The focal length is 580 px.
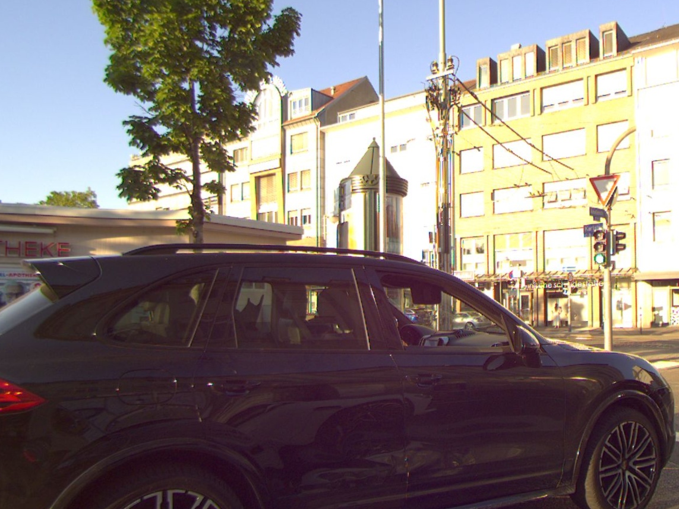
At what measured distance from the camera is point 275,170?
55.0 m

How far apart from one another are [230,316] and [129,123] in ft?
23.7

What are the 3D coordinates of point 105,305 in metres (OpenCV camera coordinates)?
(-0.98, 0.21, 2.62)

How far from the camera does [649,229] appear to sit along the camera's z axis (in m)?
33.5

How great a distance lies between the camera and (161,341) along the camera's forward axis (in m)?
2.68

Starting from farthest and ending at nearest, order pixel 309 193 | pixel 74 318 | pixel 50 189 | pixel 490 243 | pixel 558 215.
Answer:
pixel 50 189 → pixel 309 193 → pixel 490 243 → pixel 558 215 → pixel 74 318

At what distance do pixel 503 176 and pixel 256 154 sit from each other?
1005 inches

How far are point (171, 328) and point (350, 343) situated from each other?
2.81 ft

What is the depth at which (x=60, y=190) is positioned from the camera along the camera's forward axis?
83252 millimetres

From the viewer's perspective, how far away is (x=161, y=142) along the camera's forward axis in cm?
942

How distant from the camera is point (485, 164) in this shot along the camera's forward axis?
136 feet

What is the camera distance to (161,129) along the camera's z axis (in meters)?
9.41

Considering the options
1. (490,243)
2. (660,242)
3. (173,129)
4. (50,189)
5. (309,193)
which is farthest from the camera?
(50,189)

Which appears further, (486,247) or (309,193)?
(309,193)

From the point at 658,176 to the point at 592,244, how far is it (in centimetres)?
2952

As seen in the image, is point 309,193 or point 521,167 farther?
point 309,193

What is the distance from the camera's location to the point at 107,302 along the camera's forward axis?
8.86ft

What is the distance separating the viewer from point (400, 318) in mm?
4868

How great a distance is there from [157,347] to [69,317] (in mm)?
356

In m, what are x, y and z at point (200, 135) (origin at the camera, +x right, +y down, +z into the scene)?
(-2.53, -2.11, 11.46)

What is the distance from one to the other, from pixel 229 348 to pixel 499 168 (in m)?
40.1

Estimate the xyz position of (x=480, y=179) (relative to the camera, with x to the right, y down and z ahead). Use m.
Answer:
(10.24, -5.20, 41.57)

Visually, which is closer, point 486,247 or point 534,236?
point 534,236
